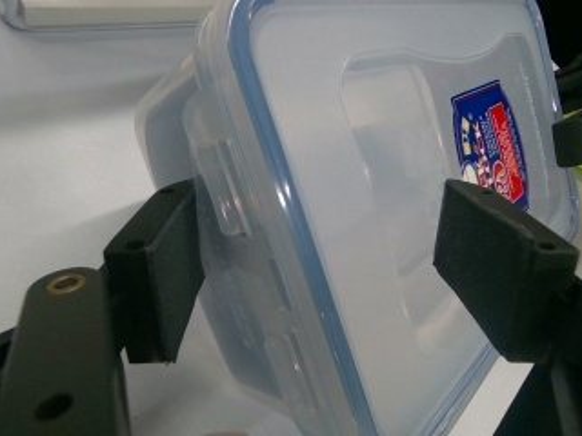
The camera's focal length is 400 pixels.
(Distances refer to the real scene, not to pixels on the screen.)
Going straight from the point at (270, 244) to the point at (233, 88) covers 3 cm.
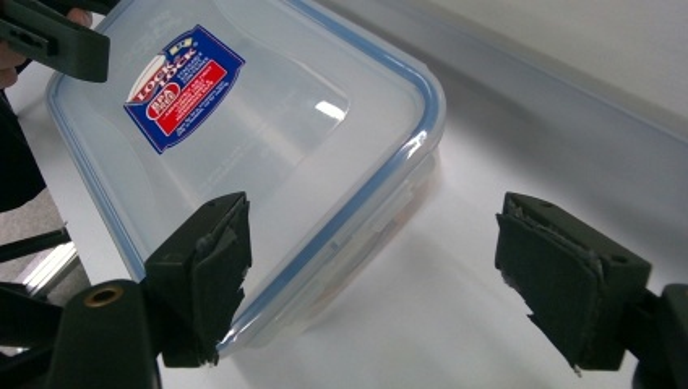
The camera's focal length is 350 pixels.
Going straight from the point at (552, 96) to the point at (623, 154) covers 4 cm.
